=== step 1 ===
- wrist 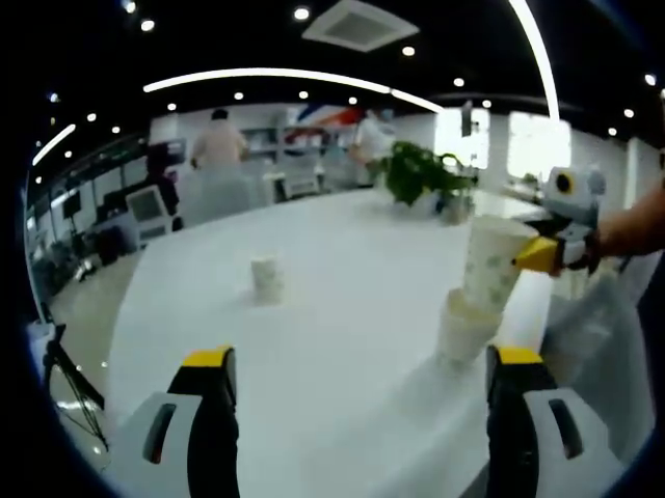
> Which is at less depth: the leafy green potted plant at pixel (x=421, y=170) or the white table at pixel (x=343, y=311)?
The white table
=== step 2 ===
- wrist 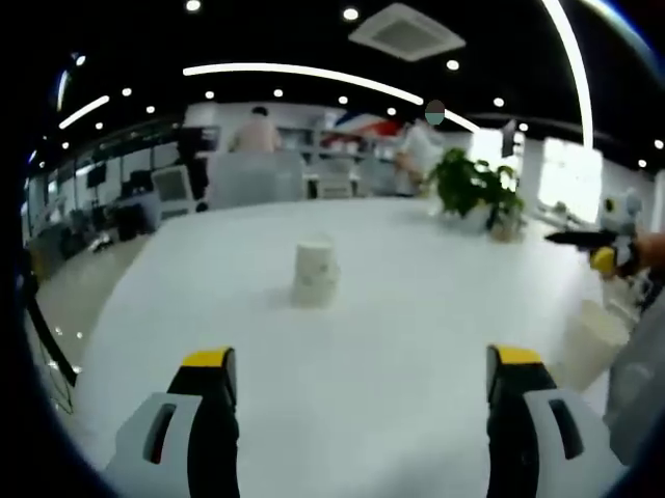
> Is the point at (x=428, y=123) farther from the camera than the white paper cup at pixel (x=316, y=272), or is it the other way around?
The point at (x=428, y=123)
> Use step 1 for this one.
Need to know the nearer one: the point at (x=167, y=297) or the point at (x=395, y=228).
The point at (x=167, y=297)
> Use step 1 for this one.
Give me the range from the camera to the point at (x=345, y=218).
84.7 cm
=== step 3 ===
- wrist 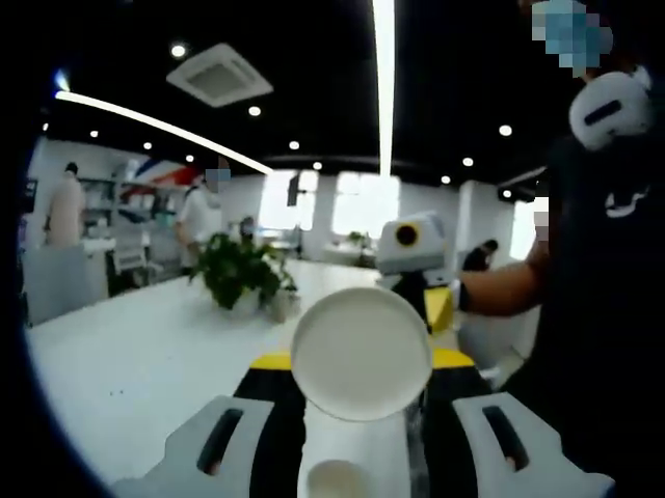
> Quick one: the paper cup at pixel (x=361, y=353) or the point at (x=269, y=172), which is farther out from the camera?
The point at (x=269, y=172)
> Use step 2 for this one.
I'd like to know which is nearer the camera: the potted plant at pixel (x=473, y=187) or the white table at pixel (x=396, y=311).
The white table
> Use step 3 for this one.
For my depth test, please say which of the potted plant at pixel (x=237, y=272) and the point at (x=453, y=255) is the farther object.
The point at (x=453, y=255)
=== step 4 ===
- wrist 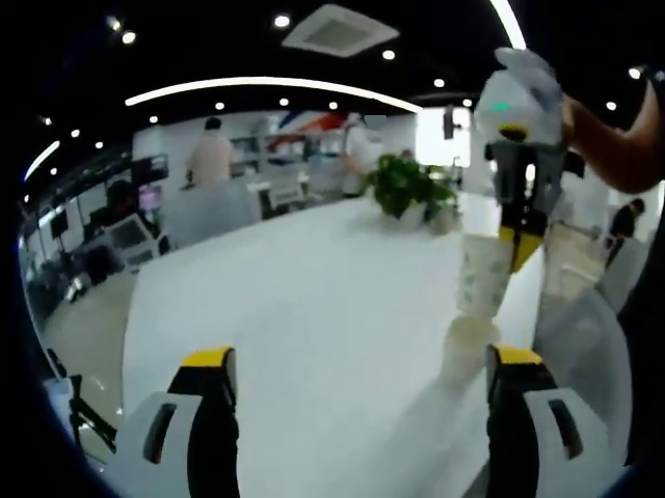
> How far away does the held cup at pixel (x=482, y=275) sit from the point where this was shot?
19.6 cm
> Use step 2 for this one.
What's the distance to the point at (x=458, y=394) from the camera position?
16.6 cm
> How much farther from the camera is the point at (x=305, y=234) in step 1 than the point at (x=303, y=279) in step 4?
13.2 cm
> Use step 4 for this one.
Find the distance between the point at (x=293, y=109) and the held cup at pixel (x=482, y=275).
610.0 cm
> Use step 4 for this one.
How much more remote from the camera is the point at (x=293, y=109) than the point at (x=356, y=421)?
442.4 cm
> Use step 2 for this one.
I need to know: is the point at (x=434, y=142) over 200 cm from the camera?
No
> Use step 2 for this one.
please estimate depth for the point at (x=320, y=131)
466.7 cm
